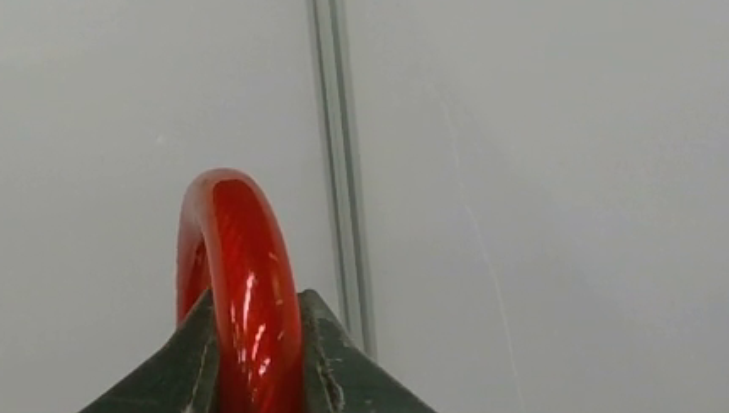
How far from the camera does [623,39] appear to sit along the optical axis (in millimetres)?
582

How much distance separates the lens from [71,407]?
678mm

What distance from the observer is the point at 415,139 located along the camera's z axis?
2.518 feet

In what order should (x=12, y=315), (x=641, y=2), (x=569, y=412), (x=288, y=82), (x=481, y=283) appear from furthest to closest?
(x=288, y=82) → (x=481, y=283) → (x=569, y=412) → (x=12, y=315) → (x=641, y=2)

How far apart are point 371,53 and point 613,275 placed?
0.34 meters

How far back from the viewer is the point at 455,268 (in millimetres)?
758

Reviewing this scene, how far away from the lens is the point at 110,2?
0.68 m

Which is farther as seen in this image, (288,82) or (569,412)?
(288,82)

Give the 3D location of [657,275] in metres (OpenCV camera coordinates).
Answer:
(0.224, 0.054, 0.600)

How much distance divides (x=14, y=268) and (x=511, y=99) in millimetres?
474

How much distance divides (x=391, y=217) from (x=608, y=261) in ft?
0.84

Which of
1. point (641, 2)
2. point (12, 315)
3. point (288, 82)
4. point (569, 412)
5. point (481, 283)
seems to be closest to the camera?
point (641, 2)

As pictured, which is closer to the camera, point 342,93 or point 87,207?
point 87,207

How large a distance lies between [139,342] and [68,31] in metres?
0.31

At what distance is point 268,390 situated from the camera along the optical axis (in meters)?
0.10

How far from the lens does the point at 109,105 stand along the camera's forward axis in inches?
26.84

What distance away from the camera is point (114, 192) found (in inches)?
27.21

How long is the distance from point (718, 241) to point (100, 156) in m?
0.53

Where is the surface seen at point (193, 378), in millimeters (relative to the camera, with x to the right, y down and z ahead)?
(-23, 23, 95)

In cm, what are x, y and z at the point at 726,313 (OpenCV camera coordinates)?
(26.0, 7.8, 56.7)

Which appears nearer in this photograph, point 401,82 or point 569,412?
point 569,412

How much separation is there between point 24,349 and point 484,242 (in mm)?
448

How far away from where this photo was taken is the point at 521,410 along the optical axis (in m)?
0.73
